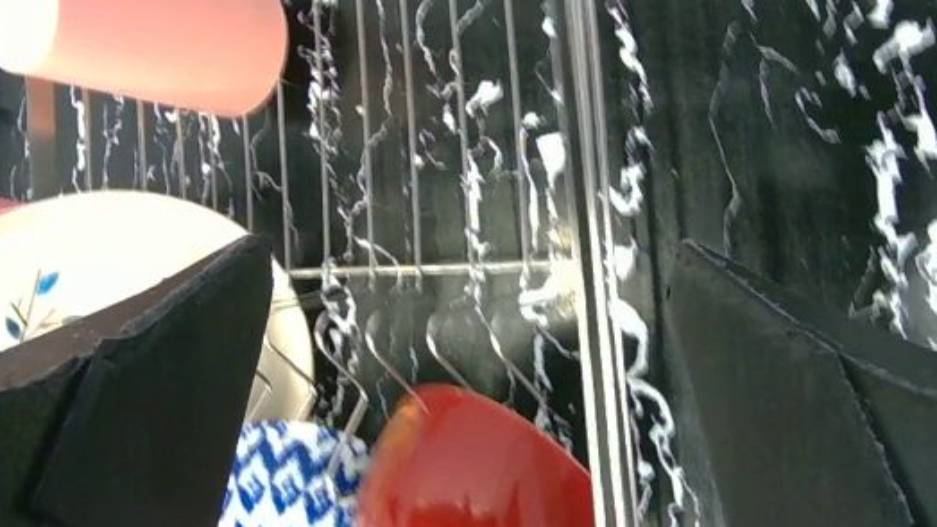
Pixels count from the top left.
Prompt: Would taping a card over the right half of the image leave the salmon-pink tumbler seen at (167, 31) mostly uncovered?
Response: Yes

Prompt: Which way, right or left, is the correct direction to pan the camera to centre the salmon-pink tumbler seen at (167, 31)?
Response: Left

